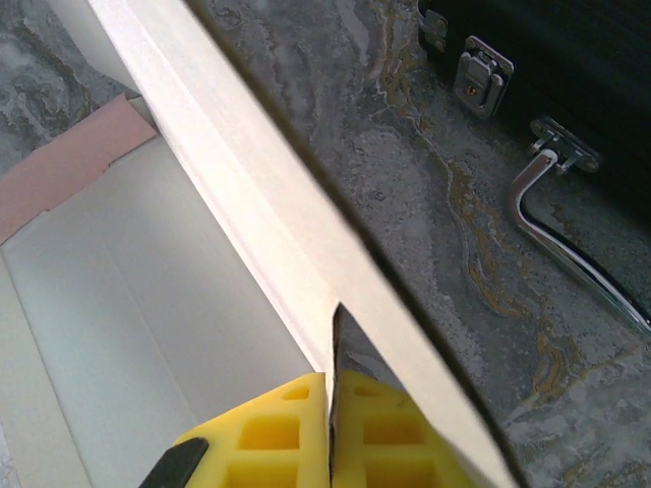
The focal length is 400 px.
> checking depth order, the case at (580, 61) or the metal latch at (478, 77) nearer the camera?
the case
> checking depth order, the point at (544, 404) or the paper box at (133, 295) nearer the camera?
the point at (544, 404)
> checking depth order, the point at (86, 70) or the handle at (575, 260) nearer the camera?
the handle at (575, 260)
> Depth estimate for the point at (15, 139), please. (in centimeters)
~28.1cm
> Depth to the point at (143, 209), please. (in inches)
~9.5in
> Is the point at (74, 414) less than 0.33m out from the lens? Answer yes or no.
yes
